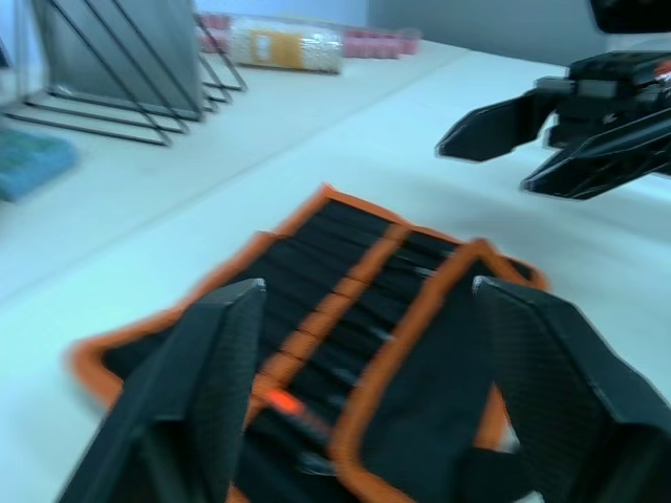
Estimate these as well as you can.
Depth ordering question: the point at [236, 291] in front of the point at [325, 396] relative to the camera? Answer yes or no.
yes
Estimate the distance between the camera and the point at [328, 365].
Roughly 19.3 cm from the viewpoint.
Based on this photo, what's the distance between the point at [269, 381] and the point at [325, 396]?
About 2.6 cm, straight-line.
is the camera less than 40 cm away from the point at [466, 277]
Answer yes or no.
yes
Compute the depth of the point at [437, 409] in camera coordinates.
It's about 17.8 cm away.
